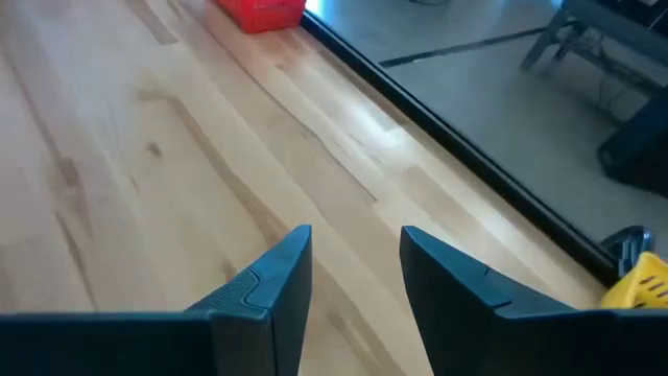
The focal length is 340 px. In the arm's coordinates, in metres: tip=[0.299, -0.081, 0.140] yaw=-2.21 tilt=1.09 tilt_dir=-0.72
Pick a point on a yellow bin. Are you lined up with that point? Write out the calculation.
Yellow bin: at (639, 291)
Going straight down, the gripper lands at: (311, 368)
Gap right in the picture ≈ 0.250 m
Gap up in the picture ≈ 0.058 m
Picture right, in the arm's axes = (cos(yaw), sin(yaw)) = (cos(-2.21), sin(-2.21)) = (-0.597, -0.803)
Picture up, in the arm's axes = (-sin(yaw), cos(yaw)) = (0.803, -0.597)
Move = gap right × picture right + gap up × picture up = 0.250 × (-0.597, -0.803) + 0.058 × (0.803, -0.597) = (-0.103, -0.235) m
Goal = tip + move = (0.299, -0.081) + (-0.103, -0.235) = (0.196, -0.316) m
Distance to move = √((-0.103)² + (-0.235)²) = 0.257 m
Lined up (within 0.02 m)? 0.257 ≥ 0.02, so no
